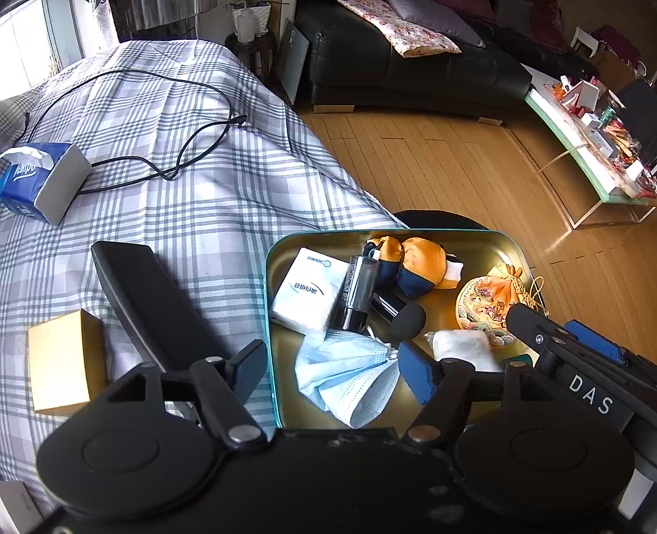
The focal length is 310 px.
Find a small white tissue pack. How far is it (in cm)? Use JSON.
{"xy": [304, 301], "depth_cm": 26.3}
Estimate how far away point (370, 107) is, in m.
1.122
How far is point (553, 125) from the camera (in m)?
0.971
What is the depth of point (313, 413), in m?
0.240
